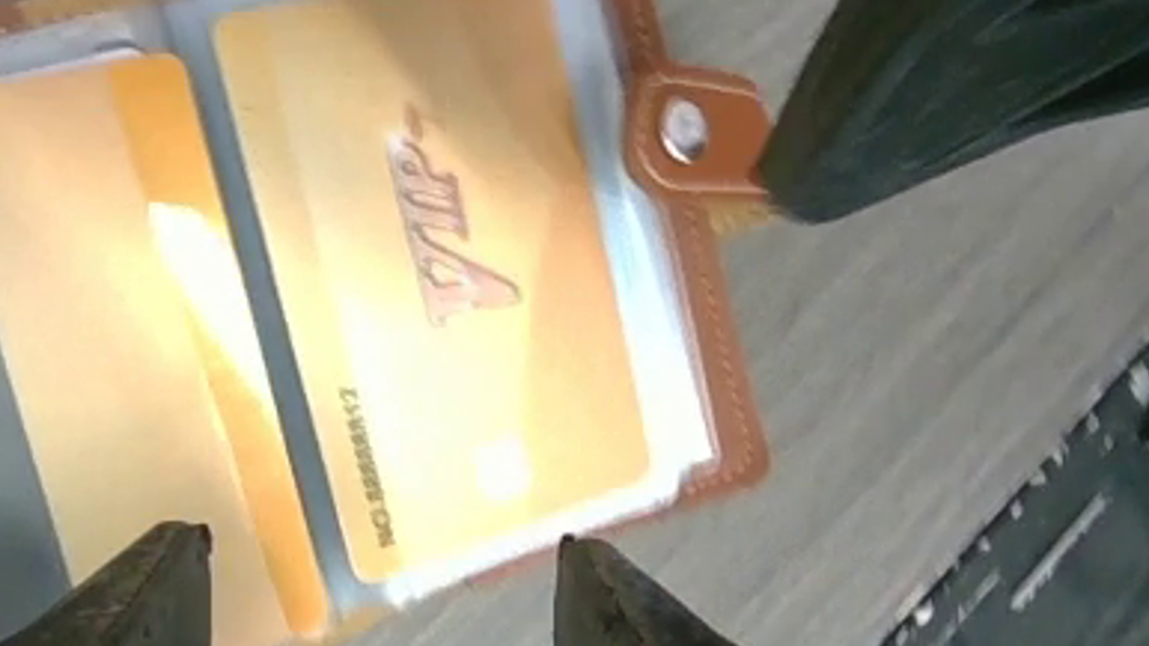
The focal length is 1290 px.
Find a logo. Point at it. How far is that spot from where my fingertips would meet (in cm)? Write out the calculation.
Where the fingertips would meet: pixel (377, 555), depth ≈ 14.9 cm
Logo: pixel (465, 287), depth ≈ 19.7 cm
Ahead = object depth - fingertip depth = 19.7 - 14.9 = 4.8 cm
Right of the fingertips ≈ 1.3 cm
Down from the fingertips ≈ -3.5 cm
Distance = √(ahead² + right² + down²) = √(4.8² + 1.3² + (-3.5)²) = 6.1 cm
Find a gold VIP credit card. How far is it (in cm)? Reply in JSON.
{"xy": [7, 206], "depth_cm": 16.7}
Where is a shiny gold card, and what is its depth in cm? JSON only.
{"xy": [394, 81], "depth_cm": 19.0}
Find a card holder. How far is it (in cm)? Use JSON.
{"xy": [69, 257], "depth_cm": 17.0}
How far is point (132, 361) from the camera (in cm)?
17.5
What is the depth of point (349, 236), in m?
0.188
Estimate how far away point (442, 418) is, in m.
0.196
